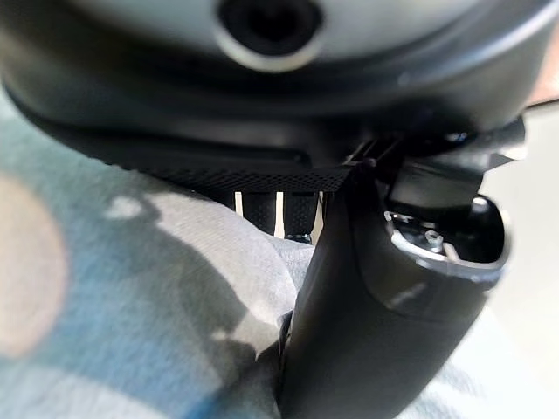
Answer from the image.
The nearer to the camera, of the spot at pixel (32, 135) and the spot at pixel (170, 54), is the spot at pixel (170, 54).
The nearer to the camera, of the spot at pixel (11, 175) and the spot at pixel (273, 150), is the spot at pixel (273, 150).
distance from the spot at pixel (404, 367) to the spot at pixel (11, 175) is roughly 13.3 cm
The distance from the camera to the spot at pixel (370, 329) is 6.9 cm.
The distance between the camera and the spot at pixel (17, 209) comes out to 8.1 cm.
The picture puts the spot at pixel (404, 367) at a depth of 7.3 cm.
